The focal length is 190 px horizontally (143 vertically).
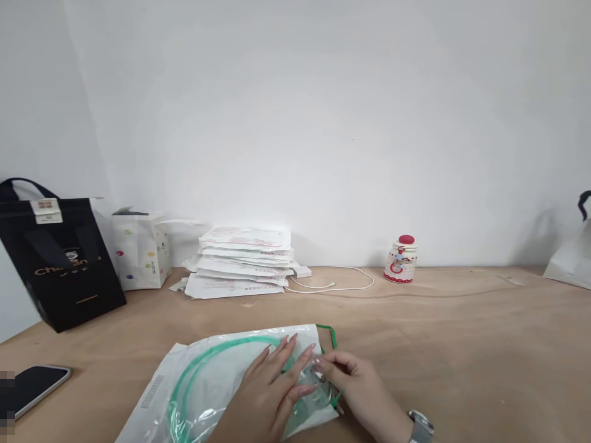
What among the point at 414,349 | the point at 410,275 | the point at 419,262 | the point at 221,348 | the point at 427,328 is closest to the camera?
the point at 221,348

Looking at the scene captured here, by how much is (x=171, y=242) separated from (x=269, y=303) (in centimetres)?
38.4

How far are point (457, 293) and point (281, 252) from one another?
0.508 m

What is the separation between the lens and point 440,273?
2.214 ft

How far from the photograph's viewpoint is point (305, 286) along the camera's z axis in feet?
1.813

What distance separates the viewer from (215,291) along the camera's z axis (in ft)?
1.571

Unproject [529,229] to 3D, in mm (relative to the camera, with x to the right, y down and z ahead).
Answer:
(856, 41, 754)

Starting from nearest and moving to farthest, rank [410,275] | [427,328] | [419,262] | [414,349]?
1. [414,349]
2. [427,328]
3. [410,275]
4. [419,262]

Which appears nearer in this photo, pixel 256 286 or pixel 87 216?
pixel 87 216

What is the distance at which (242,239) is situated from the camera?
1.659 feet

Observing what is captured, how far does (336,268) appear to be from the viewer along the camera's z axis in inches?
26.73

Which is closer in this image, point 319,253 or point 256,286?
point 256,286

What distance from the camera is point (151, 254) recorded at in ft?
1.571

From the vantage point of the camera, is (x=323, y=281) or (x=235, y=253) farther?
(x=323, y=281)

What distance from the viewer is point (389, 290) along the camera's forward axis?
54.7 cm

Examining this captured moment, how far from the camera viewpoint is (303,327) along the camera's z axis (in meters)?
0.316

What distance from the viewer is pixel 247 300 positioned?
1.557 feet

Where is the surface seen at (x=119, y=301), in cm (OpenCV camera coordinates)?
(-40.3, 24.3, 42.3)

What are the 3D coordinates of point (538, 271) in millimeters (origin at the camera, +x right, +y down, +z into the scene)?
(833, 228, 707)

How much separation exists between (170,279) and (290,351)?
1.561 ft

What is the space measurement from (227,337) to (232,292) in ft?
0.568

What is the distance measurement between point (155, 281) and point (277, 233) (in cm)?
36.8

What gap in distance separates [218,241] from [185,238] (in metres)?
0.164
